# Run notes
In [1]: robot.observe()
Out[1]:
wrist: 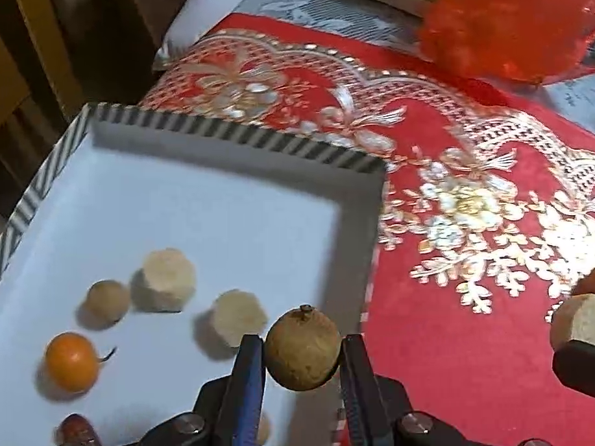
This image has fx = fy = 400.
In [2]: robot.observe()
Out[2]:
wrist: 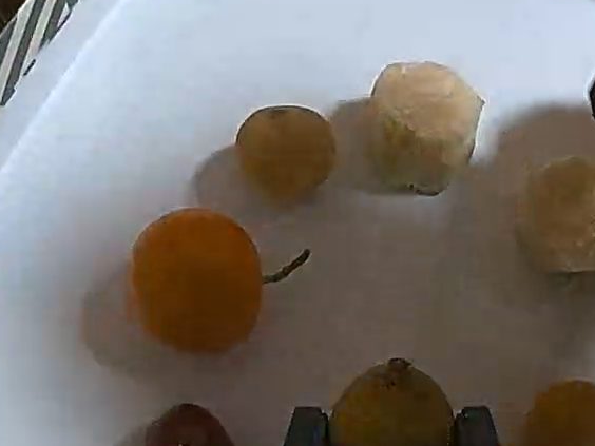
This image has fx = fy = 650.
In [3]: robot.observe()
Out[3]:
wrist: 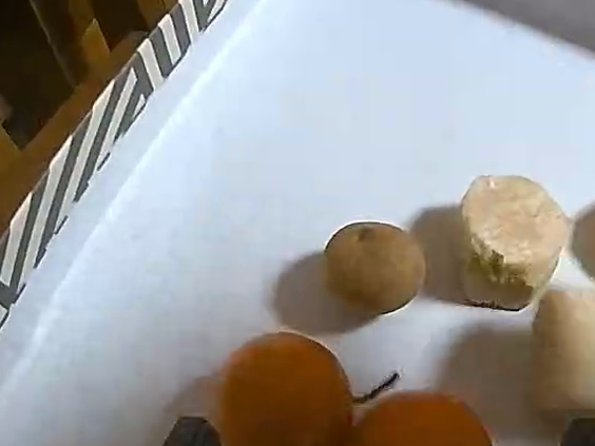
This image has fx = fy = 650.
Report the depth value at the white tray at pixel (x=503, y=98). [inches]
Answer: The white tray at pixel (x=503, y=98) sits about 8.2 inches away.
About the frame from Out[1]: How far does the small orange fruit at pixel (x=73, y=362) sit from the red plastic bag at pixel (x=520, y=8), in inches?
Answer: roughly 17.6 inches
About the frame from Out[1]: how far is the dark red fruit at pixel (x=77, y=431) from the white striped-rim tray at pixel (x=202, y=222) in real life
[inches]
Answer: Approximately 6.0 inches.
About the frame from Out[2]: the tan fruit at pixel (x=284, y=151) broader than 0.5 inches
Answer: yes
